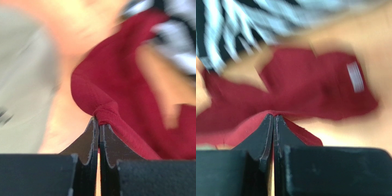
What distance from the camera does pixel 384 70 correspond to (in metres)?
0.39

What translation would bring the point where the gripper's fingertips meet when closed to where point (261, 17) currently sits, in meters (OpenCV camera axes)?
(-0.054, -0.197, 0.236)

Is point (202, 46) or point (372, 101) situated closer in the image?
point (372, 101)

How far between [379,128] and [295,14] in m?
0.29

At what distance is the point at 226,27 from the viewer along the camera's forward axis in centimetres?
41.9

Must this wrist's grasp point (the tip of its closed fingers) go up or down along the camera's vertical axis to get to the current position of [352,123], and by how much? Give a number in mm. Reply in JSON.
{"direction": "down", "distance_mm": 40}

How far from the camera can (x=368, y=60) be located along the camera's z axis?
1.334ft

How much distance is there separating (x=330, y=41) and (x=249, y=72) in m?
0.28

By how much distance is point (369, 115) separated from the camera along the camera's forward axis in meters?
0.39

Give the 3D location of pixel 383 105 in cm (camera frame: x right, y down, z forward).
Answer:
(18.2, 1.4, 38.4)

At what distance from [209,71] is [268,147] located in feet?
1.90

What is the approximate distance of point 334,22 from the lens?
45.4 centimetres

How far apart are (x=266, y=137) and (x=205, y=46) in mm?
495

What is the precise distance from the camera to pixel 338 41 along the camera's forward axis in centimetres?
44.5

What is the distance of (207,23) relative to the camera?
0.43 metres

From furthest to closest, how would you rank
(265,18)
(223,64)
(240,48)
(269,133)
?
(223,64) → (240,48) → (265,18) → (269,133)

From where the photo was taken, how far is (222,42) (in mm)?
460

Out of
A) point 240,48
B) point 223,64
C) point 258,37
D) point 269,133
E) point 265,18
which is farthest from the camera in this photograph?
point 223,64

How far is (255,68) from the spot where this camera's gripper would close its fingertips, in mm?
456

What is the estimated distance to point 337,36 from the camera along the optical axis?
0.45m

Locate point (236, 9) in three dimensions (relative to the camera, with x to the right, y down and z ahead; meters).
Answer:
(-0.130, -0.200, 0.380)

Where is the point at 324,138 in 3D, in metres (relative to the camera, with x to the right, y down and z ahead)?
(0.071, 0.099, 0.439)

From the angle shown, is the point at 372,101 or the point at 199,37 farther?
the point at 199,37

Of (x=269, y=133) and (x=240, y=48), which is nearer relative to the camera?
(x=269, y=133)

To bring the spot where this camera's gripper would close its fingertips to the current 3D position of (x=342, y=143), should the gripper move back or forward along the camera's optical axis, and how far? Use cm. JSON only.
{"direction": "forward", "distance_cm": 26.9}

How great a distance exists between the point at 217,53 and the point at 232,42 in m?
0.08

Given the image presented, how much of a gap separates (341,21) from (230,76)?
0.41 m
